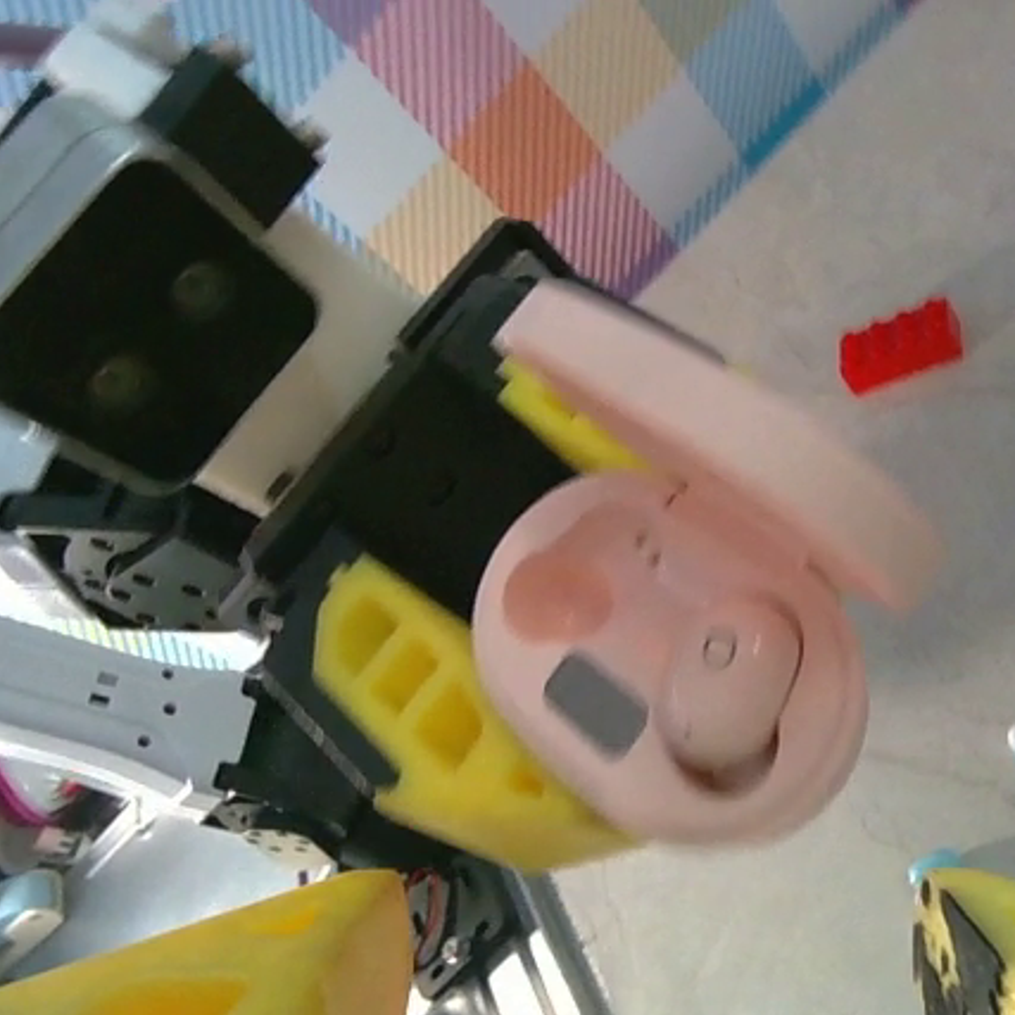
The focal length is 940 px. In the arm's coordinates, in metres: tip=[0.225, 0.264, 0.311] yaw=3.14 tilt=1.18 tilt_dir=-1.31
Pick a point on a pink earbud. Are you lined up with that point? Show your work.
Pink earbud: at (733, 669)
Where the gripper would land, going straight down: right of the image
Gap right in the image ≈ 0.008 m, after correcting for the viewing angle (in raw pixels, the point is left of the landing spot)
Gap up in the image ≈ 0.029 m
Image right, in the arm's axes = (cos(yaw), sin(yaw)) = (cos(3.14), sin(3.14)) = (-1.000, 0.002)
Image up, in the arm's axes = (-sin(yaw), cos(yaw)) = (-0.002, -1.000)
Move = gap right · image right + gap up · image up = 0.008 · (-1.000, 0.002) + 0.029 · (-0.002, -1.000) = (-0.008, -0.029) m
Goal = tip + move = (0.225, 0.264) + (-0.008, -0.029) = (0.217, 0.235) m
Length of the move = √((-0.008)² + (-0.029)²) = 0.030 m
Lined up (within 0.02 m)? 0.030 ≥ 0.02, so no
